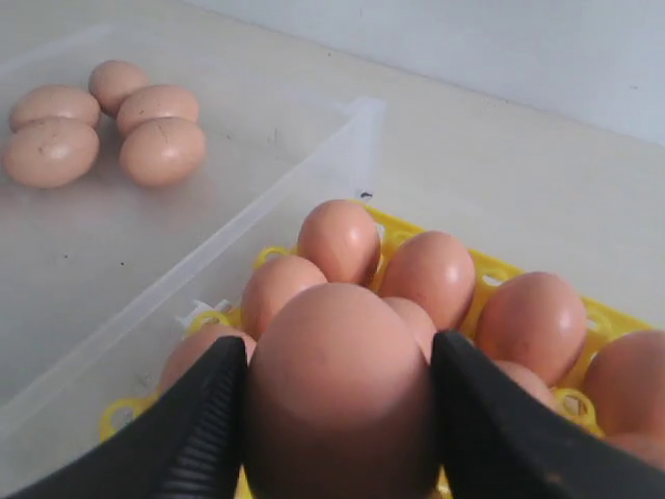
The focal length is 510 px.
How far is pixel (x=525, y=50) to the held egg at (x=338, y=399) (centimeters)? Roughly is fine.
As the crow flies, pixel (x=525, y=50) to the held egg at (x=338, y=399) is 42 centimeters.
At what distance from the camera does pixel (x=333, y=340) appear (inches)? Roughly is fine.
From the lens, pixel (x=333, y=340) is about 4 inches away.
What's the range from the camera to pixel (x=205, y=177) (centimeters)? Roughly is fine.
Along the camera's viewing axis, pixel (x=205, y=177) is 36 centimeters out.
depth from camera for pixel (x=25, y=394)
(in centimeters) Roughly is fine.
Looking through the camera, pixel (x=25, y=394) is about 17 centimeters away.
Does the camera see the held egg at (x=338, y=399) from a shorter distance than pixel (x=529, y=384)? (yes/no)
yes
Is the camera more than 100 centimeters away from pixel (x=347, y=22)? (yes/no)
no
